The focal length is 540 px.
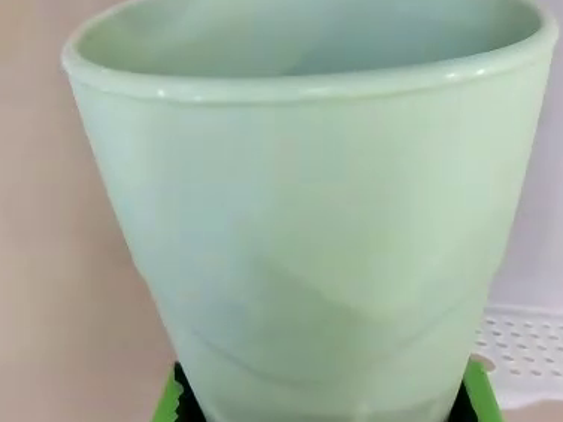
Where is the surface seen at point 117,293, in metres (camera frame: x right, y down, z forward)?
(-0.098, 0.048, 0.312)

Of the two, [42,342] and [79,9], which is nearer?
[79,9]

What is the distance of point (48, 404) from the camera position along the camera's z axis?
1.077ft

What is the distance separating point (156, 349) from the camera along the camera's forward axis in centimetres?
31.6

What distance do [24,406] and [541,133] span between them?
1.227 feet

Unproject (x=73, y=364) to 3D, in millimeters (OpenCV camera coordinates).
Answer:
(-134, 97, 322)

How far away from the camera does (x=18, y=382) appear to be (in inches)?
12.89

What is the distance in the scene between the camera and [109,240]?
1.009 ft

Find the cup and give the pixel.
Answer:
(314, 224)

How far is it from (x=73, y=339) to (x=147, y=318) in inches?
2.11

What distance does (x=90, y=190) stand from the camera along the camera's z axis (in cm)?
30.4

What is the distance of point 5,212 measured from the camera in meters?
0.310

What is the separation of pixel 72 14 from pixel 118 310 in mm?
178

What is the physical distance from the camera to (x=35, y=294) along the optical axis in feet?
1.037

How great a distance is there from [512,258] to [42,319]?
290 mm

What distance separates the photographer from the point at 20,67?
0.970ft
